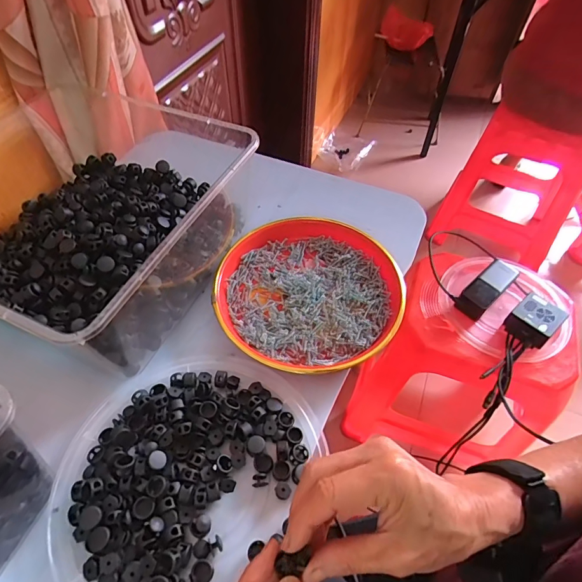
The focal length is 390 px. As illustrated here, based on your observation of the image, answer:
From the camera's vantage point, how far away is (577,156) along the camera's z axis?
1.197 metres

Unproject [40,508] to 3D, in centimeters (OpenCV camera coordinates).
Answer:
(-21.3, 18.5, 33.2)

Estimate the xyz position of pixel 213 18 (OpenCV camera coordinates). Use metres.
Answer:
(-0.200, -0.701, 1.005)

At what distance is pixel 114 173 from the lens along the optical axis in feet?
1.722

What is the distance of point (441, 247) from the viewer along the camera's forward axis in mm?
1518

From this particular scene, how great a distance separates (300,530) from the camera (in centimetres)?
22.1

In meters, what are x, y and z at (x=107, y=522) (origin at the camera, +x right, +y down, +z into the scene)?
(-0.151, 0.190, 0.320)

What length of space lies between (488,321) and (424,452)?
423mm

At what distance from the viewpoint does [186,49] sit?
97.1 cm

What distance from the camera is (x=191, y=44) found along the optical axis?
98.4 cm

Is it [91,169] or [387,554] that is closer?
[387,554]

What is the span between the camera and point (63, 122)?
52.9 cm

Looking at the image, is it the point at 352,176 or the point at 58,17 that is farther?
the point at 352,176

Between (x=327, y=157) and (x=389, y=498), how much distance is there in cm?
172.5

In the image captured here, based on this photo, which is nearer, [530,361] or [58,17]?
[58,17]

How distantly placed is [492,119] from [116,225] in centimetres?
124.7

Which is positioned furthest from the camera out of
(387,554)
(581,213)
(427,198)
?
(427,198)

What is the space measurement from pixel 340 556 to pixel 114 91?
57.0 centimetres

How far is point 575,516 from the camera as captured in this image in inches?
10.65

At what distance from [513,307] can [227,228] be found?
57.9cm

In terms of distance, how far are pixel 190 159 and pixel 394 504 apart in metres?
0.672

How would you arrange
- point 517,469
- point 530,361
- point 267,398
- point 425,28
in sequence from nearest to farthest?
point 517,469 → point 267,398 → point 530,361 → point 425,28

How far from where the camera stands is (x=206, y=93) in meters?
1.120
